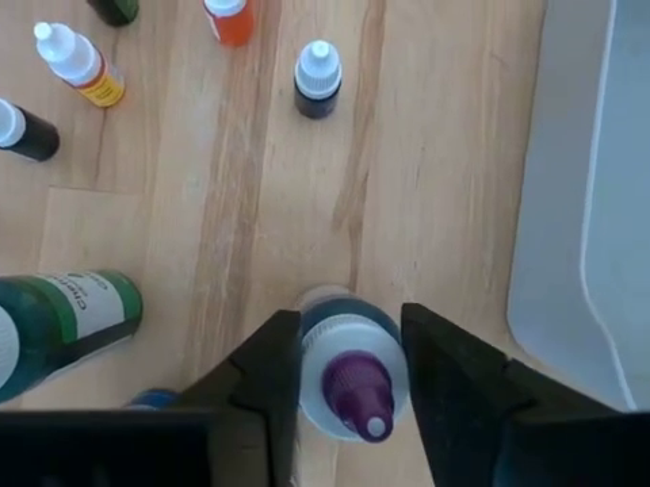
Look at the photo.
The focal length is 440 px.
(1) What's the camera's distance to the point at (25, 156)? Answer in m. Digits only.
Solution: 0.190
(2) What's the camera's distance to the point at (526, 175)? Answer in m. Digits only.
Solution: 0.197
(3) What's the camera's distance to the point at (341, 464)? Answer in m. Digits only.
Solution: 0.193
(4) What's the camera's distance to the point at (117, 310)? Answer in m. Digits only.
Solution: 0.164
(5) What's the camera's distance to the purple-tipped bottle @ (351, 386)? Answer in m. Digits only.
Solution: 0.088
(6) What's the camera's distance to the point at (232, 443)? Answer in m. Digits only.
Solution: 0.043
